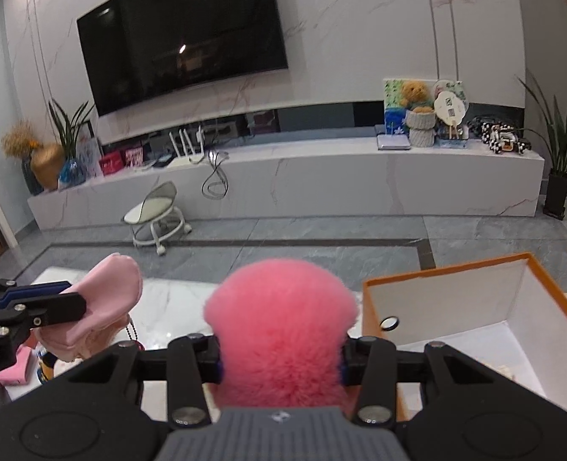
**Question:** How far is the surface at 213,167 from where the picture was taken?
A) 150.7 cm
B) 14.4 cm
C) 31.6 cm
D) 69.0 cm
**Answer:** A

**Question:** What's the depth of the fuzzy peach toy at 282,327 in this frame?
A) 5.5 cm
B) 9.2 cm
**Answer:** B

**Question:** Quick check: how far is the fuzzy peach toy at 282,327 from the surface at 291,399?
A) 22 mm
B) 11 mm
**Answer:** A

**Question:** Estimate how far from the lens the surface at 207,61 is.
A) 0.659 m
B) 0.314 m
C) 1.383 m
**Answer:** C

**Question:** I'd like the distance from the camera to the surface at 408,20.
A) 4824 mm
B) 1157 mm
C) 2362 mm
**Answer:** B

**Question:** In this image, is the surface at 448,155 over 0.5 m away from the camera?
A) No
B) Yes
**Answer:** B

